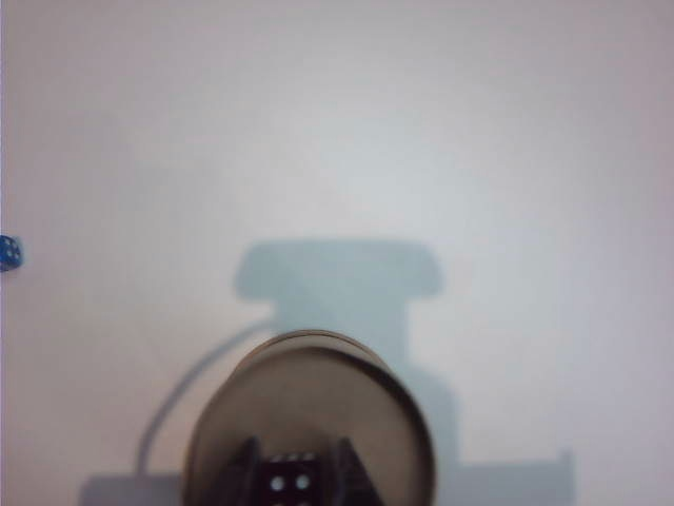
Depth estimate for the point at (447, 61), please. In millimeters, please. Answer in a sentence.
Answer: Its depth is about 237 mm.
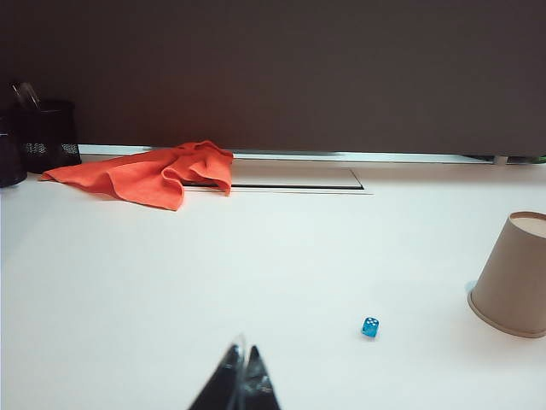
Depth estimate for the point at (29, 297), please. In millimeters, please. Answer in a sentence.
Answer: Its depth is about 351 mm.
